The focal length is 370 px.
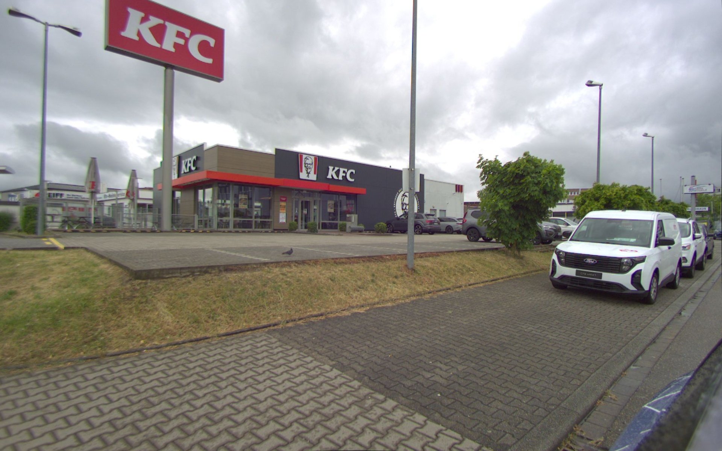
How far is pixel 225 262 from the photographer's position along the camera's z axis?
6.85 m

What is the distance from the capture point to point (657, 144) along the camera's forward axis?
2674 centimetres

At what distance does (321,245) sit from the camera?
12.0 meters

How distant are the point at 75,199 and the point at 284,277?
5361 cm

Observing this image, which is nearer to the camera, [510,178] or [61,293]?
[61,293]

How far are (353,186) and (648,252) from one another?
23560 millimetres

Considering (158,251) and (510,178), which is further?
(510,178)

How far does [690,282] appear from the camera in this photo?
951 centimetres

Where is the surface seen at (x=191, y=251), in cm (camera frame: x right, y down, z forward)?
(-385, 69, 871)

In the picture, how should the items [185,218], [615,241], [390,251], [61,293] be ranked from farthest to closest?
[185,218] > [390,251] > [615,241] > [61,293]

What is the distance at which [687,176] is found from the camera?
1527 inches

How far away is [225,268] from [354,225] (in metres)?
19.8

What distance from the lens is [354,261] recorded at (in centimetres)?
766

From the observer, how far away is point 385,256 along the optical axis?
8.36 m

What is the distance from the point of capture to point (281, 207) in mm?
26376

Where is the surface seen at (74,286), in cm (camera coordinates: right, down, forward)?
(-384, 86, 508)

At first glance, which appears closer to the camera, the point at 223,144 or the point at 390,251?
the point at 390,251

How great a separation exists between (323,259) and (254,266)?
146cm

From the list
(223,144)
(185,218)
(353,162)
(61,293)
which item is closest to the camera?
(61,293)

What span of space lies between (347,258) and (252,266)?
2.14 meters

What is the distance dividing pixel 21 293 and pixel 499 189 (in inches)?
419

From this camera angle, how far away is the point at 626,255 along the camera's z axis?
689 centimetres

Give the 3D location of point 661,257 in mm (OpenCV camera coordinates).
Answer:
(5791, 666, 7074)
